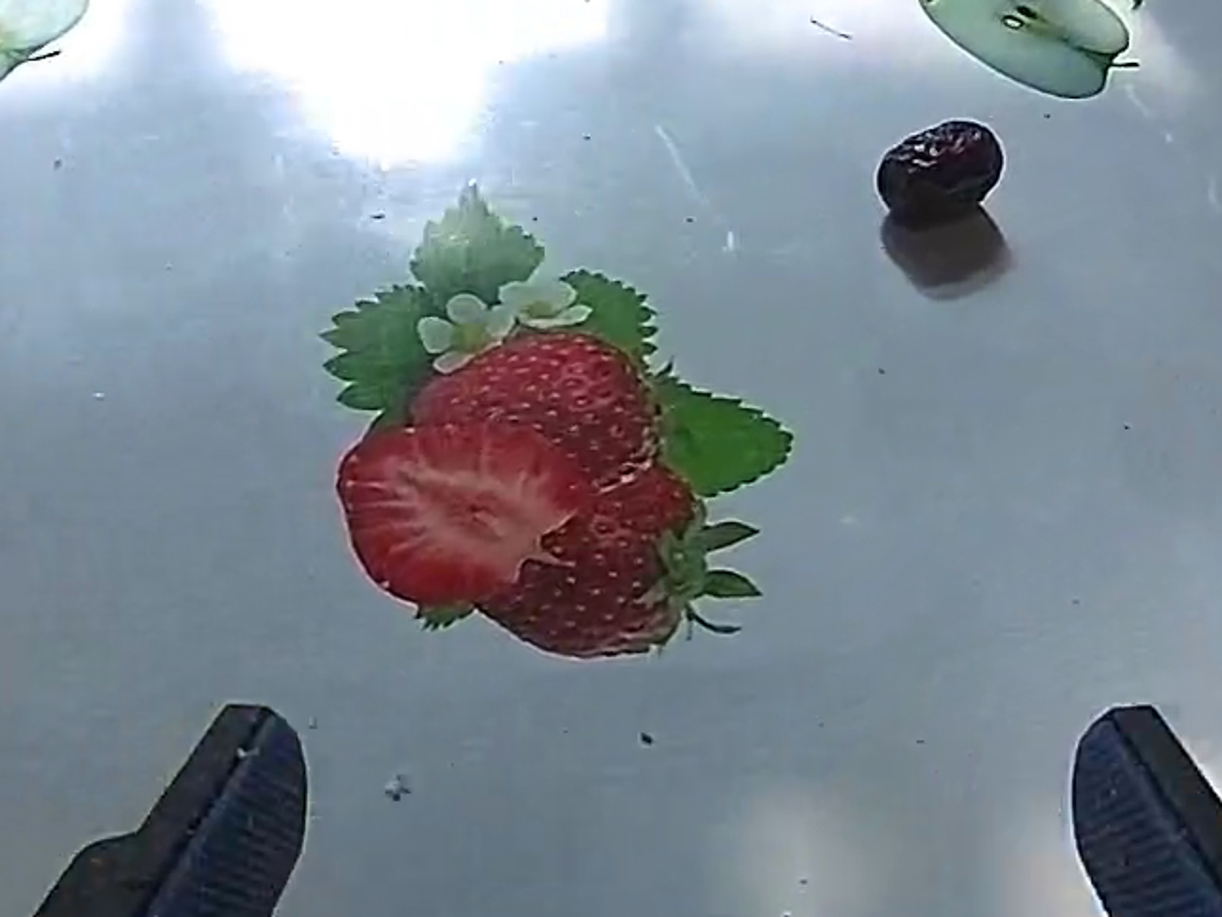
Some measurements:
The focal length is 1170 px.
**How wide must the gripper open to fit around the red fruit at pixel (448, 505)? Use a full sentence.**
The red fruit at pixel (448, 505) is roughly 37 millimeters across.

